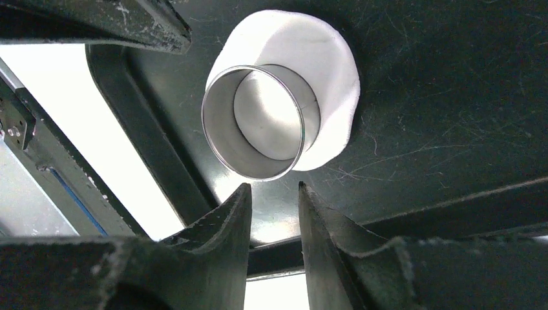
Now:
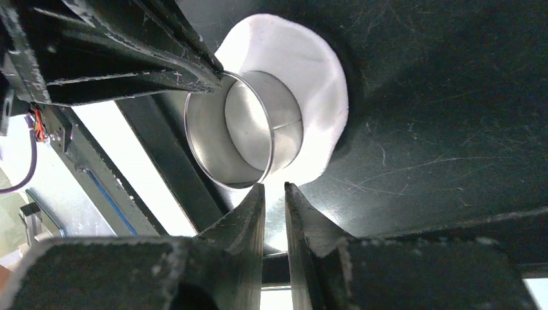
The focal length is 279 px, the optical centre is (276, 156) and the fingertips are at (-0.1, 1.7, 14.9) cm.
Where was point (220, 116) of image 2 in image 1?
[230, 112]
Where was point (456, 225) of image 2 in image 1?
[436, 205]
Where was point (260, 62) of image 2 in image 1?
[270, 56]
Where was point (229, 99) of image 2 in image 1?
[238, 95]
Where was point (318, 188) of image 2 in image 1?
[313, 177]
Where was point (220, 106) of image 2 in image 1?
[229, 103]
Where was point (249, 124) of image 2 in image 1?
[262, 117]
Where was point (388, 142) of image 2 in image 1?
[379, 133]
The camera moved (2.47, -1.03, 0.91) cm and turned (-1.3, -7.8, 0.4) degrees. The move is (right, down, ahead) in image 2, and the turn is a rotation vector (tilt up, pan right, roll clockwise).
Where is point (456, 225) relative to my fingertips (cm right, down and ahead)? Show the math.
Same point in image 1: (436, 205)
Lens distortion: small
Without the rotation = (436, 205) rotated by (1.3, 7.8, -0.4) degrees = (491, 201)
Shift in x = 491 − 456 = 35 px
Pixels from centre = 491 − 276 = 215 px
Depth = (focal length × move right − pixels from centre × move ahead) / shift = (279 × 2.47 − 215 × 0.91) / 35 = (689.13 − 195.65) / 35 = 493.48 / 35 = 14.1 cm
Right of the camera ≈ 9.2 cm
Down from the camera ≈ 3.6 cm
From the fingertips = (right, down, depth) − fingertips = (9.2, 3.6, 14.1) − (-0.1, 1.7, 14.9) = (9.3, 1.9, -0.8) cm
If I closed now, would that point be between the fingertips? no
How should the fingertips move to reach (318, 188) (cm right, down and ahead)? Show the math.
Same point in image 1: (313, 177)
Lens distortion: small
Without the rotation = (313, 177) rotated by (1.3, 7.8, -0.4) degrees = (353, 171)
Shift in x = 353 − 318 = 35 px
Pixels from centre = 353 − 276 = 77 px
Depth = (focal length × move right − pixels from centre × move ahead) / shift = (279 × 2.47 − 77 × 0.91) / 35 = (689.13 − 70.07) / 35 = 619.06 / 35 = 17.7 cm
Right of the camera = (x − centre x) × depth / focal length = (318 − 276) × 17.7 / 279 = 2.7 cm
Down from the camera = (y − centre y) × depth / focal length = (188 − 156) × 17.7 / 279 = 2.0 cm
From the fingertips = (right, down, depth) − fingertips = (2.7, 2.0, 17.7) − (-0.1, 1.7, 14.9) = (2.8, 0.3, 2.8) cm
If I closed now, would that point be between the fingertips? no
